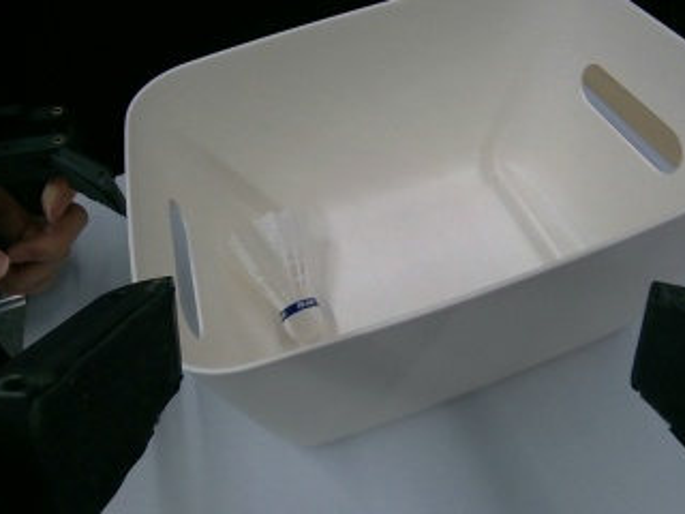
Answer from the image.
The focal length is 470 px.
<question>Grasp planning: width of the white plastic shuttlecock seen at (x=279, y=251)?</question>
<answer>Maybe 5.1 centimeters.</answer>
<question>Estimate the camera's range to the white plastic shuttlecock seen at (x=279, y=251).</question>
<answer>The white plastic shuttlecock seen at (x=279, y=251) sits about 34.1 centimeters away.</answer>
